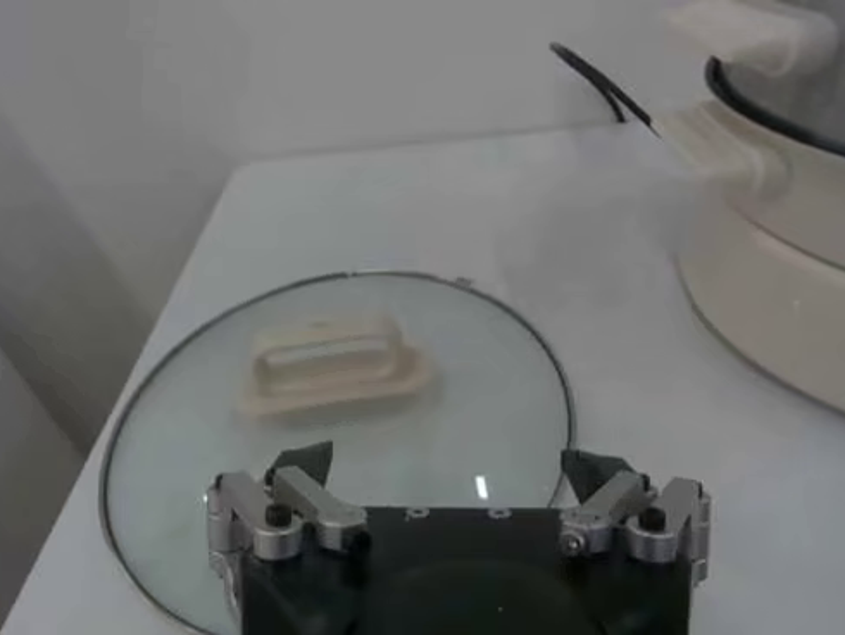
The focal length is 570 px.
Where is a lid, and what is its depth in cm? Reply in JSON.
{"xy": [456, 444], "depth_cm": 33.3}
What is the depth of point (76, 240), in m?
0.710
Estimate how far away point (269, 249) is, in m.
0.519
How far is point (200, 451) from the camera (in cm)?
33.9
